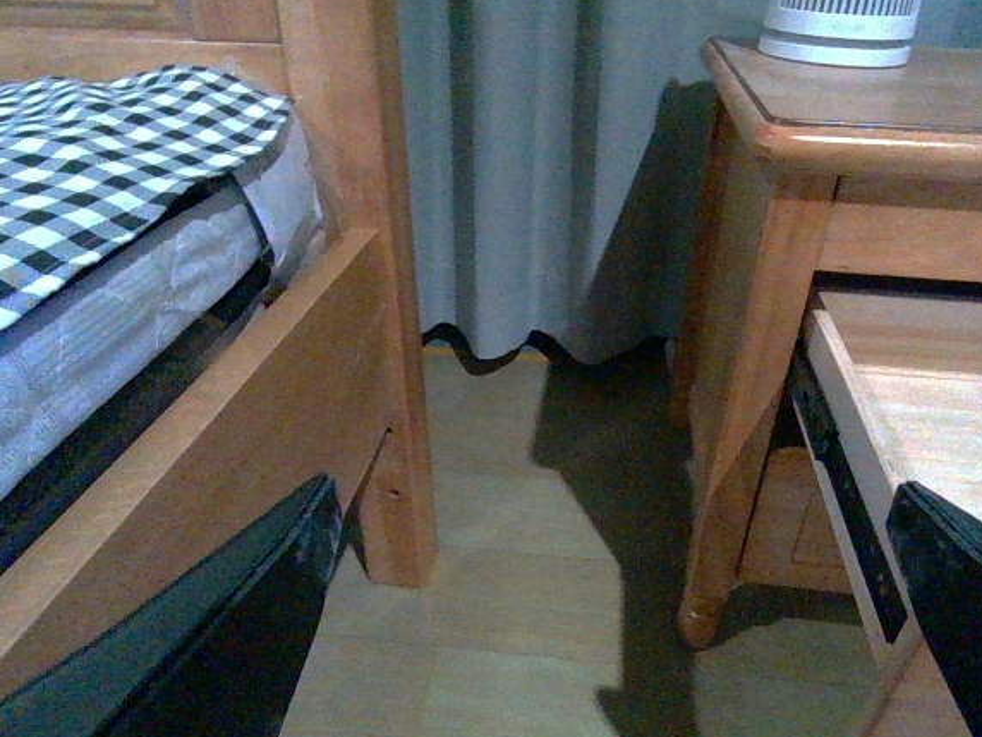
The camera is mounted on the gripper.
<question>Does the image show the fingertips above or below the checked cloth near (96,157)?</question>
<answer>below</answer>
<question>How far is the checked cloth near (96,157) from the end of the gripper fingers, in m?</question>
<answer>0.322 m</answer>
